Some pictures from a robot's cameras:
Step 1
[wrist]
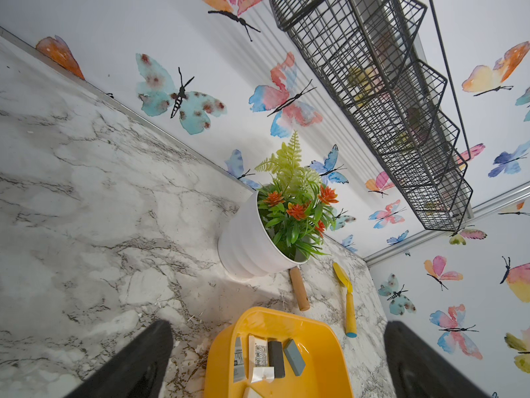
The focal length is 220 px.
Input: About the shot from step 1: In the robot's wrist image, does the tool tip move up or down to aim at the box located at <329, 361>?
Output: down
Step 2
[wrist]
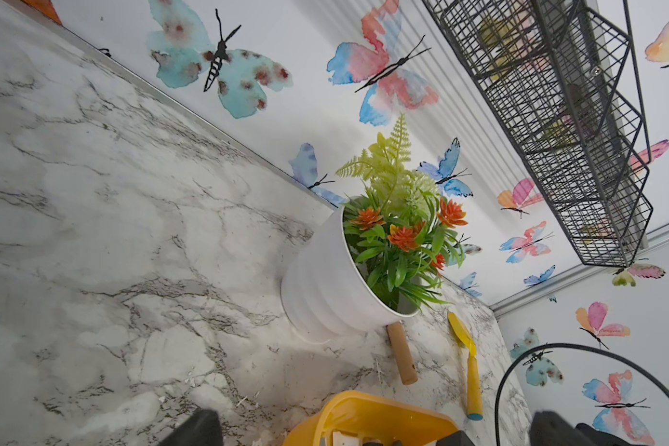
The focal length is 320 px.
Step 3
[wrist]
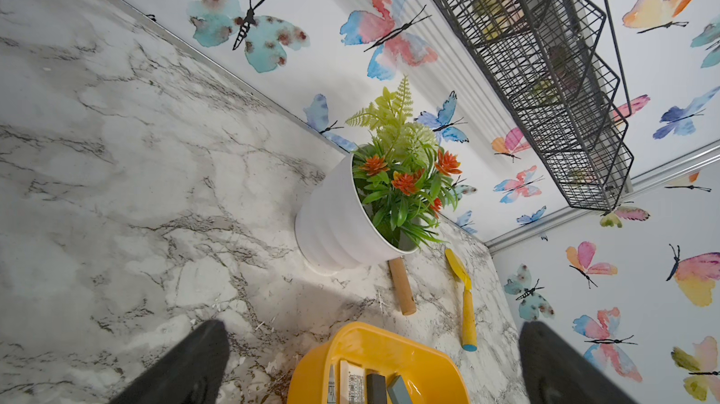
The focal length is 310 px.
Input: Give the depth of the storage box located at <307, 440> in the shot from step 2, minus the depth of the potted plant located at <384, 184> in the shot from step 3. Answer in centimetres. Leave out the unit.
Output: -10.2
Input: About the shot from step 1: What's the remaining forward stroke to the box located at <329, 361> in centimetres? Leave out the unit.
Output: 15.8
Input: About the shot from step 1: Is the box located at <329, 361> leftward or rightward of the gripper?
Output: right
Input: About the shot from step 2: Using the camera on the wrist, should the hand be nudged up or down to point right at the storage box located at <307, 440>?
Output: down
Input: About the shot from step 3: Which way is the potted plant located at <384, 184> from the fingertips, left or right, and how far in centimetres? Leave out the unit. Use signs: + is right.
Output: 1.4
